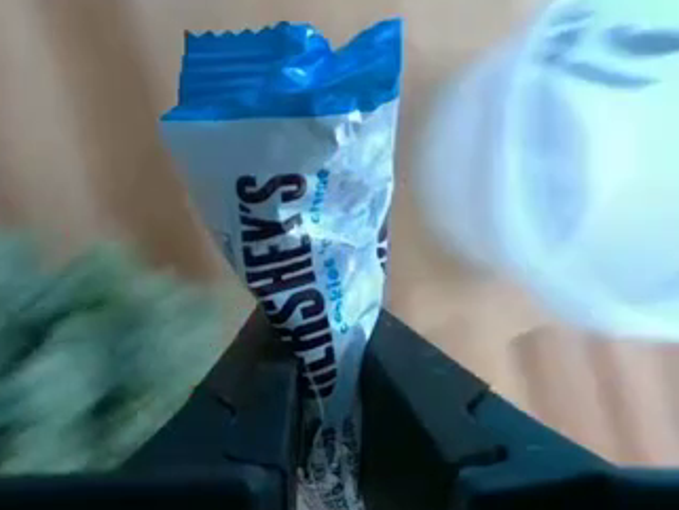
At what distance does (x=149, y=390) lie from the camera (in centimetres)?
18.5

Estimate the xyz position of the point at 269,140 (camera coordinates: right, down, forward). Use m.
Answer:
(-0.008, -0.012, 0.074)

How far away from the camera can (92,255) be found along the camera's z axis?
20.5cm

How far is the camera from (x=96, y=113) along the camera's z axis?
294 millimetres

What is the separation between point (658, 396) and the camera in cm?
41.2

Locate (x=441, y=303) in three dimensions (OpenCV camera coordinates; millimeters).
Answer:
(51, 24, 360)

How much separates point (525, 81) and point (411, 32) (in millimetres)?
122

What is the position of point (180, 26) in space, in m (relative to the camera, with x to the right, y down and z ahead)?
(-0.074, -0.106, 0.307)

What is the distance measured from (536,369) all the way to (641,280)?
3.49 inches

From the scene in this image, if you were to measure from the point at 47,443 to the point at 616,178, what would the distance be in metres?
0.30

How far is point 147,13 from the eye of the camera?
301 millimetres

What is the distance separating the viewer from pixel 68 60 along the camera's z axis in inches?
11.39

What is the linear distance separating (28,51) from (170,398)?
0.597 ft

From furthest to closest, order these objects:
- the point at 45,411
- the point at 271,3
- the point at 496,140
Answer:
1. the point at 271,3
2. the point at 496,140
3. the point at 45,411

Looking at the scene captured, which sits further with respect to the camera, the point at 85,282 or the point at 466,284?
the point at 466,284

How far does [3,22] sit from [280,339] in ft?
0.85

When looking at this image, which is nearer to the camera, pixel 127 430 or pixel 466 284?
pixel 127 430

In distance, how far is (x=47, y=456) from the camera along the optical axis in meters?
0.16

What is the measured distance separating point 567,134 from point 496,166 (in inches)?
5.56

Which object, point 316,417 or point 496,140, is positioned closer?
point 316,417

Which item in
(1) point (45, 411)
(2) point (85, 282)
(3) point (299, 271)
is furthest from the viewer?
(2) point (85, 282)

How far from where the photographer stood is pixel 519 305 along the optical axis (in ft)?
1.24

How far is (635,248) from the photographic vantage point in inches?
13.12
